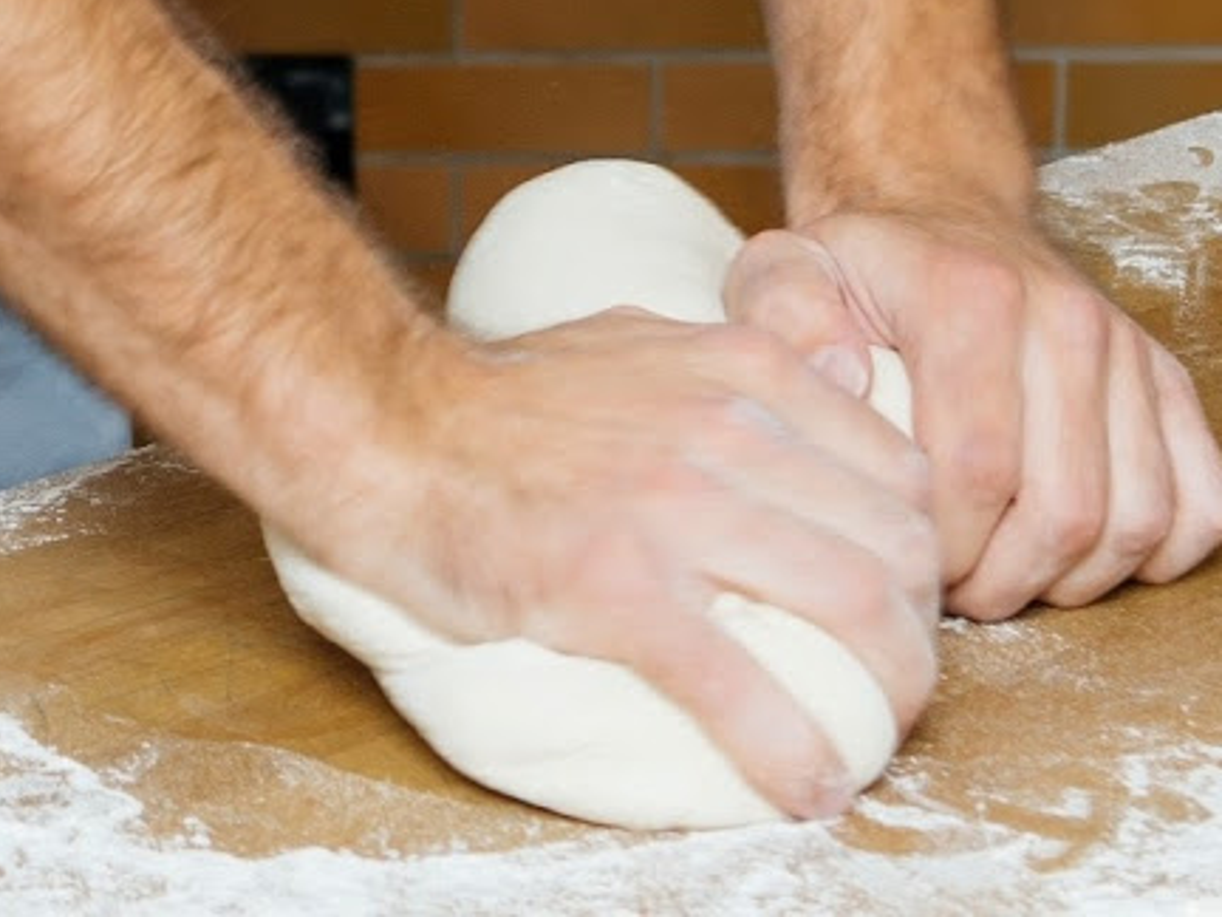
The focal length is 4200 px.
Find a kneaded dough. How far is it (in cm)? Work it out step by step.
Position in the image: (527, 680)
Edge pixels: (589, 165), (606, 822)
Span in the image = sqrt((606 - 589)^2 + (822 - 165)^2) = 657 px
Real span ≈ 20.0 cm
Distance = focal length * real span / span in the image = 4200 * 20.0 / 657 = 127.9 cm
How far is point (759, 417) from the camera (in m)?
1.300
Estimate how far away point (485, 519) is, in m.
1.282
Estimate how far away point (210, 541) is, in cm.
146.2
